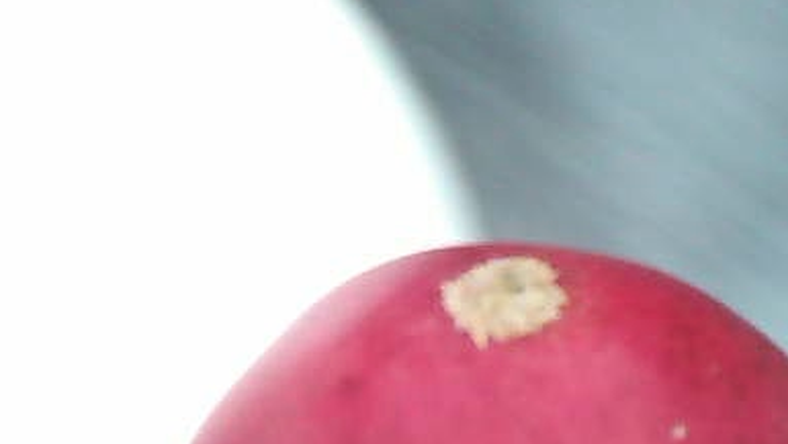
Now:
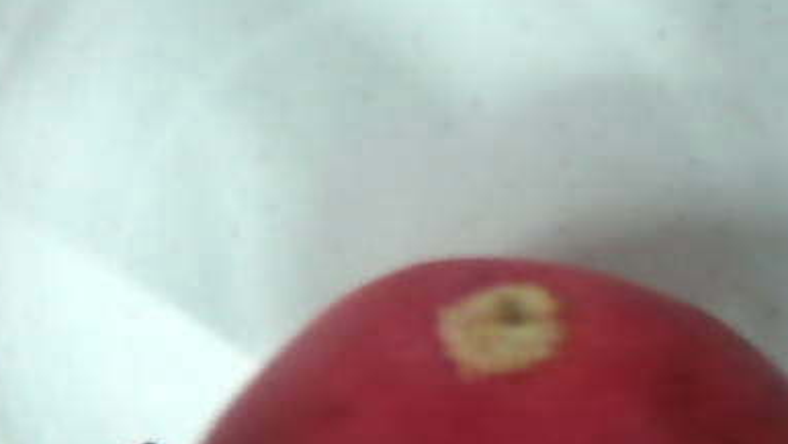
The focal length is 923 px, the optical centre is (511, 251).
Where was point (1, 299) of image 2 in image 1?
out of view
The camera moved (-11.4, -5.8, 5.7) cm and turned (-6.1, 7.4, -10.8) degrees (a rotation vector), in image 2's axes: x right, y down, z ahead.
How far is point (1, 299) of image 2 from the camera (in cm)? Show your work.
Match in image 1: out of view, so can't triangulate
Depth ≈ 13.3 cm
